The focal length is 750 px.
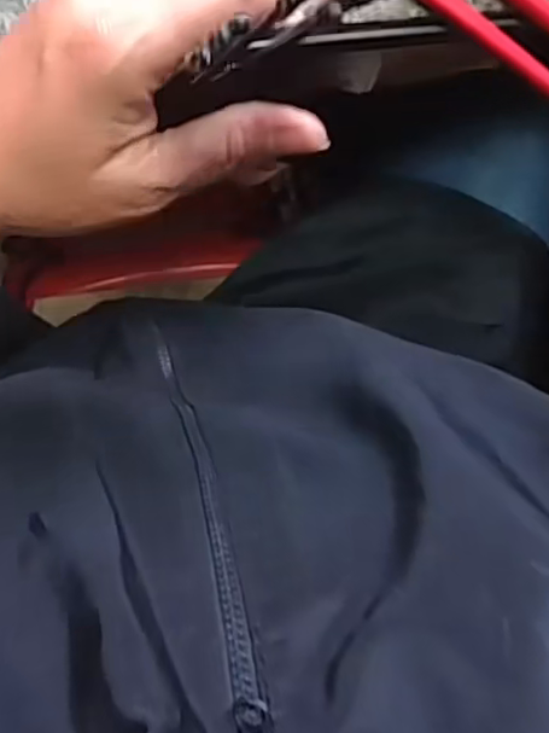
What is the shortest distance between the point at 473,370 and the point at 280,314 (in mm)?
124

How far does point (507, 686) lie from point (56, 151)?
18.2 cm

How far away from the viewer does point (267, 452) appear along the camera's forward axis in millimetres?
319

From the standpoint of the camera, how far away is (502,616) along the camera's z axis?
23.2 centimetres

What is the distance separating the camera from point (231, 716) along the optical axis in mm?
220

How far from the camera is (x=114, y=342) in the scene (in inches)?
16.90

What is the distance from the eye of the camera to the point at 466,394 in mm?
335

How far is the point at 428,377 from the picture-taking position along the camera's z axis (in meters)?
0.347

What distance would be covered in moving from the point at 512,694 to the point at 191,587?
0.304 feet

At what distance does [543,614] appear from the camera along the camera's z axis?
0.231 m

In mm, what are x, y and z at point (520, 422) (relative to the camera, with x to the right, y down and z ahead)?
(94, 17, 320)

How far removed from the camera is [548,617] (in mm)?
231

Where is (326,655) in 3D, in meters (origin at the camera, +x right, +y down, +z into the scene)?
(0.013, 0.080, 0.244)

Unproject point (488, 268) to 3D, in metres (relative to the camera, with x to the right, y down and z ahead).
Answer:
(0.139, -0.072, 0.523)

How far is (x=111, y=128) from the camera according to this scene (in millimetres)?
191
